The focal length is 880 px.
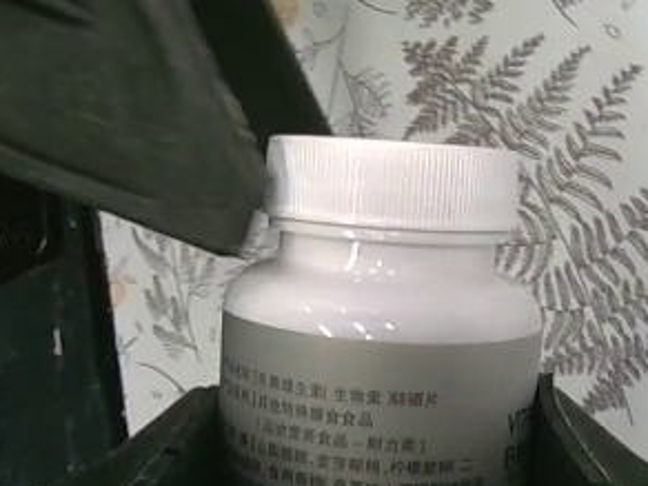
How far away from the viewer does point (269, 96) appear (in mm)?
217

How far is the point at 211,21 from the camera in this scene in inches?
8.63

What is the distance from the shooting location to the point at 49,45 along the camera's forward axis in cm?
12.2

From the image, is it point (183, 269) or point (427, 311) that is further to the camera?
point (183, 269)

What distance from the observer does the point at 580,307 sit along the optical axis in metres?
0.28

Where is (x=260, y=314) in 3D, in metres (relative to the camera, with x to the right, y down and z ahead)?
(-0.009, 0.010, 0.122)

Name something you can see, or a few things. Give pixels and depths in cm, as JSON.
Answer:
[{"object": "white pill bottle", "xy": [373, 396], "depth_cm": 11.4}]

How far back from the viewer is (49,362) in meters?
0.38

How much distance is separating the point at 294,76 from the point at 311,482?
0.406ft

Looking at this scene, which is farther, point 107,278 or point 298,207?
point 107,278

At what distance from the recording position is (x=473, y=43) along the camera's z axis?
0.32 metres

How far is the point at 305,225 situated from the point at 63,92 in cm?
3.7

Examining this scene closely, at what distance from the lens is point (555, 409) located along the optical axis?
0.13 meters

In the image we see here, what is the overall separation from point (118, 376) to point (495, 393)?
0.864 feet

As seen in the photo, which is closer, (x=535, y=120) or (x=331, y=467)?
(x=331, y=467)

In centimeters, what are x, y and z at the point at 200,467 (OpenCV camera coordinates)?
(-1.7, 3.2, 12.3)

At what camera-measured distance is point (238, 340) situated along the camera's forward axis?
0.412 feet

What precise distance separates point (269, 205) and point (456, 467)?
45 millimetres
